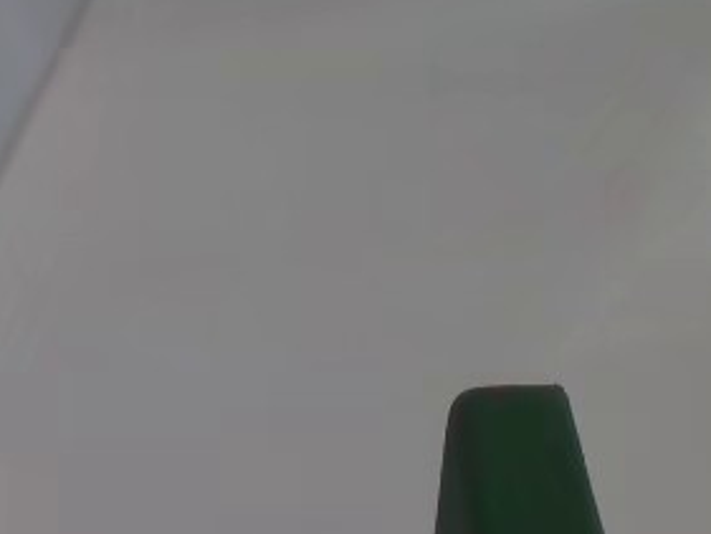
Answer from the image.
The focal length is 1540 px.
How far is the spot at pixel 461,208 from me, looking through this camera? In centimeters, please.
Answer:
Approximately 48.0 centimeters.
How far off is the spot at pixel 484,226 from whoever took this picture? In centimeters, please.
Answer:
About 47.1 centimeters.
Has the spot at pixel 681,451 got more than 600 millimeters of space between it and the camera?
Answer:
No.
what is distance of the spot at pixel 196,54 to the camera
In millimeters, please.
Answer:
Approximately 597 millimeters.
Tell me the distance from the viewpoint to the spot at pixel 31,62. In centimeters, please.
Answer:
Depth: 59.8 centimeters.
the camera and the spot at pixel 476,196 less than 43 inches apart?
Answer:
Yes.
